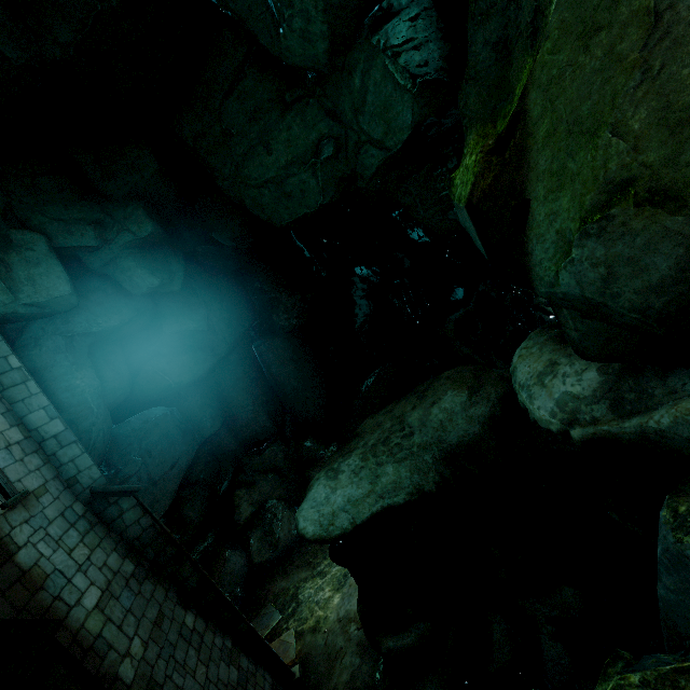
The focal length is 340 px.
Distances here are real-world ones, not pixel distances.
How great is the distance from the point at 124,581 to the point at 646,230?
10098 mm

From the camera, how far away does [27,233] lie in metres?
8.13

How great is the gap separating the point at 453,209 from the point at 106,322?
10.1 m

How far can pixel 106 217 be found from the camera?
372 inches

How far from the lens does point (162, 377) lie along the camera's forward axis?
1420 cm

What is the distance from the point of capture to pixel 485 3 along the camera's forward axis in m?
4.51

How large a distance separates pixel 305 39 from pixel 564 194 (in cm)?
550

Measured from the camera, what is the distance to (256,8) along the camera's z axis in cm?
620

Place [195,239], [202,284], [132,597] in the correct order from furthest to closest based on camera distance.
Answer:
[202,284]
[195,239]
[132,597]

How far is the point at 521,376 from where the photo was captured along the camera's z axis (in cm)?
438

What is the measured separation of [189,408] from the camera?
50.7ft

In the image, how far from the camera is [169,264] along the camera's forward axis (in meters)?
11.1

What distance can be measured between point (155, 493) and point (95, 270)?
7560 mm

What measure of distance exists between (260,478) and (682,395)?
16.0 metres

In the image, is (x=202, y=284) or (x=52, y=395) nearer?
(x=52, y=395)

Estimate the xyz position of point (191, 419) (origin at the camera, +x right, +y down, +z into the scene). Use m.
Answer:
(-6.94, 3.39, 15.59)

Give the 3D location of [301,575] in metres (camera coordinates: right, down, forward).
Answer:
(-1.75, 9.25, 13.86)

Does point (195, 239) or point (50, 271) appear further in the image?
point (195, 239)

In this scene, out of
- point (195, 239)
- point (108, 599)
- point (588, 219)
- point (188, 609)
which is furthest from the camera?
point (195, 239)

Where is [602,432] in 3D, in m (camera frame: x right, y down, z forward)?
(2.51, 0.86, 3.37)

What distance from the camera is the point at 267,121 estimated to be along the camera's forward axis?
8102mm

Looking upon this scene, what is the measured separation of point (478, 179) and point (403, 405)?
626 cm
